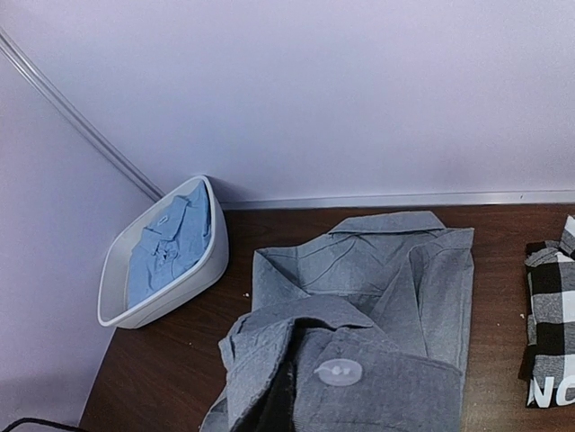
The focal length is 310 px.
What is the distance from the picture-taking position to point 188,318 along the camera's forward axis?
52.8cm

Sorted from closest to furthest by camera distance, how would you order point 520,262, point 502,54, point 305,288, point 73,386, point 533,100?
point 502,54
point 533,100
point 520,262
point 305,288
point 73,386

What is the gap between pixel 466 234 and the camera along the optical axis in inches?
13.30

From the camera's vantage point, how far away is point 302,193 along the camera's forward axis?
581 mm

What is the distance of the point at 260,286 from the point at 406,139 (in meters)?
0.31

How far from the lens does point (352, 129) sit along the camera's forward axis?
41.0 cm

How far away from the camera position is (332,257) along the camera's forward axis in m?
0.43

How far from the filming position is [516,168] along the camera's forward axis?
1.138 ft

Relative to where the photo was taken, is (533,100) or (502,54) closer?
(502,54)

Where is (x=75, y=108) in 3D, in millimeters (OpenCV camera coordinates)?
(-516, -252, 570)

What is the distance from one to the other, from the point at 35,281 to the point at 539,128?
0.95 m

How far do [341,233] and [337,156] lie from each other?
0.12m

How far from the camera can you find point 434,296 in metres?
0.33

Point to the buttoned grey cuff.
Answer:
(340, 371)

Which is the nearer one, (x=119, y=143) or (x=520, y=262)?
(x=520, y=262)

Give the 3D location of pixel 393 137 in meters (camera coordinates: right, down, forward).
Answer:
(0.140, -0.106, 0.395)

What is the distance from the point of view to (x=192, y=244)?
540 mm

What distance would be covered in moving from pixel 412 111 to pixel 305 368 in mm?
353
